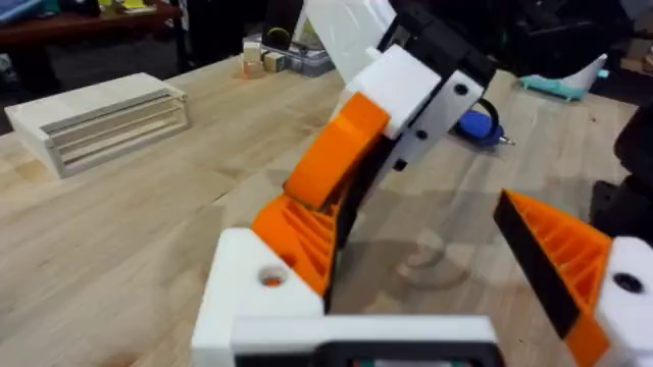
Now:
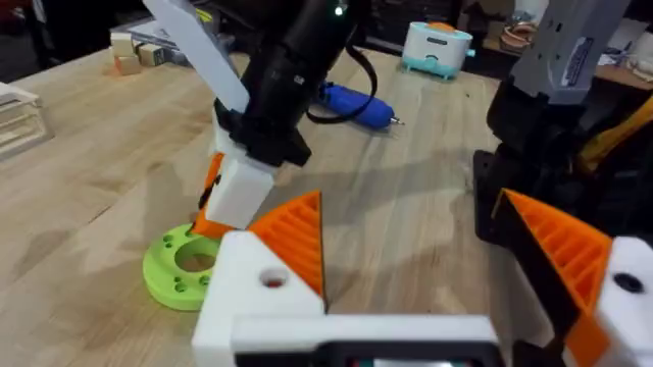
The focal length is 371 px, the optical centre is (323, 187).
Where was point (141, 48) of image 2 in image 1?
[266, 56]
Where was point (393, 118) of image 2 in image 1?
[502, 138]
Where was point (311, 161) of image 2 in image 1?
[410, 171]
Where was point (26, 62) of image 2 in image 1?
[169, 64]
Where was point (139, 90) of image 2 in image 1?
[261, 92]
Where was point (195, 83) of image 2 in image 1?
[308, 89]
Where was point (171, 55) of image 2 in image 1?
[291, 63]
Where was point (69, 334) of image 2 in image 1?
[189, 292]
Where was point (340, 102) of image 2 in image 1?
hidden
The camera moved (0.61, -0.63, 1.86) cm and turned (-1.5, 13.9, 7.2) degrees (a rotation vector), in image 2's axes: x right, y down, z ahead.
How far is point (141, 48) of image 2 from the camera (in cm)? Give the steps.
Match in image 1: (266, 56)
Lens distortion: small
Without the rotation = (266, 56) rotated by (1.5, -13.9, -7.2) degrees = (149, 49)
Shift in x = 149 − 141 = 8 px, too small to triangulate
Estimated depth ≈ 66.0 cm
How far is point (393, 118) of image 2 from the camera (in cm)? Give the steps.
Match in image 1: (502, 138)
Lens distortion: small
Without the rotation = (502, 138) rotated by (1.5, -13.9, -7.2) degrees = (394, 117)
Shift in x = 394 − 393 = 1 px, too small to triangulate
Estimated depth ≈ 61.1 cm
